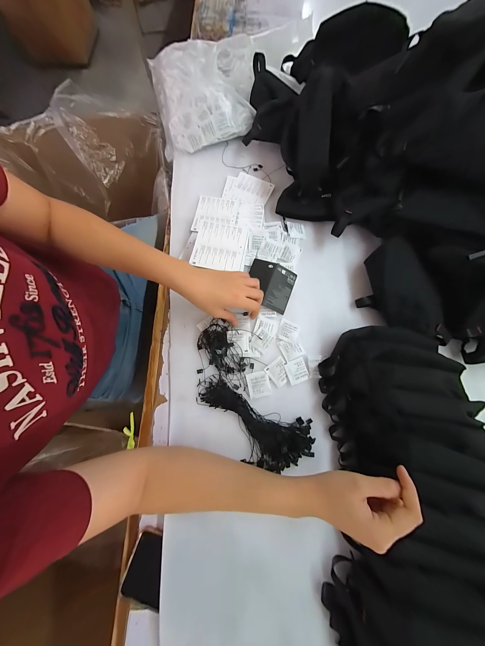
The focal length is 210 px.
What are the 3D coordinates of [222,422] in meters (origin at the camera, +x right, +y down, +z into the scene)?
(-0.034, 0.164, 0.347)

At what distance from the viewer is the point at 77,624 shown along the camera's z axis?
607 mm

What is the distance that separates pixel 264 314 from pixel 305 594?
416 millimetres

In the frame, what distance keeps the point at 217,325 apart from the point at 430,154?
18.37 inches

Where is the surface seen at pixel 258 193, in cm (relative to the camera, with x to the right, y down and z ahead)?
(3.7, -30.2, 48.7)

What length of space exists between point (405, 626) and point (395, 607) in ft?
0.044

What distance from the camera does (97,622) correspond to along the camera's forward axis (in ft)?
1.978

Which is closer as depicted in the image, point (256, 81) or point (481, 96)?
point (481, 96)

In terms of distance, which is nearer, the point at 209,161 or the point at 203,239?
the point at 203,239

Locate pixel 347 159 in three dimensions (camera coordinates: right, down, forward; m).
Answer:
(0.202, -0.313, 0.402)

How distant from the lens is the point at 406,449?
0.285 m

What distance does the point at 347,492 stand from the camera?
0.238 m

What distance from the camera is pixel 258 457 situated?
1.101ft

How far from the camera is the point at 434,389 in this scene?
30.5 cm

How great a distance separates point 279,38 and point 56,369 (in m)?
0.893

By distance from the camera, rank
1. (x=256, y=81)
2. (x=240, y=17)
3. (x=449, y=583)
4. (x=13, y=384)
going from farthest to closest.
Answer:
1. (x=240, y=17)
2. (x=256, y=81)
3. (x=449, y=583)
4. (x=13, y=384)

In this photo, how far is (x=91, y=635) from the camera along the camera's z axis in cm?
57.9

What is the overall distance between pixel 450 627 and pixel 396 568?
53 mm

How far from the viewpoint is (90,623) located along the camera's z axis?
602mm

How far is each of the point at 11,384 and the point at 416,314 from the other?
55.2cm

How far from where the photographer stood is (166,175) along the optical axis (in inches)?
27.95

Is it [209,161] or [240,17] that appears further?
[240,17]

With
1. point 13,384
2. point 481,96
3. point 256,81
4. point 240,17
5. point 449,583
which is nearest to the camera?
point 13,384
